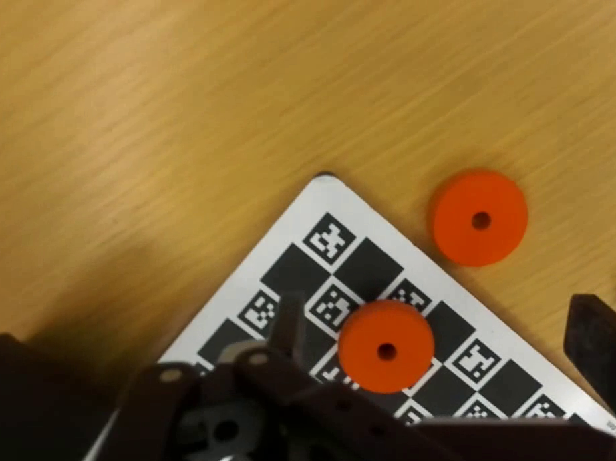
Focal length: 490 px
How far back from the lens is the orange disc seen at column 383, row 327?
18.6 centimeters

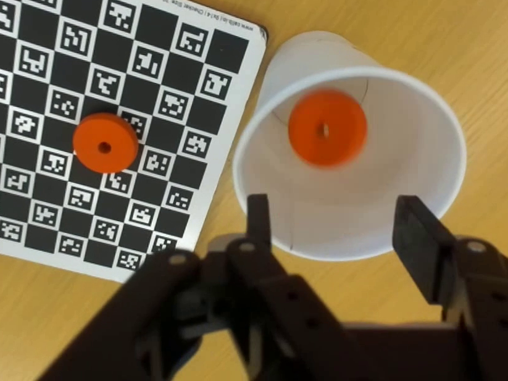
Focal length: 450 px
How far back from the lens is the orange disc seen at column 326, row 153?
22.0 centimeters

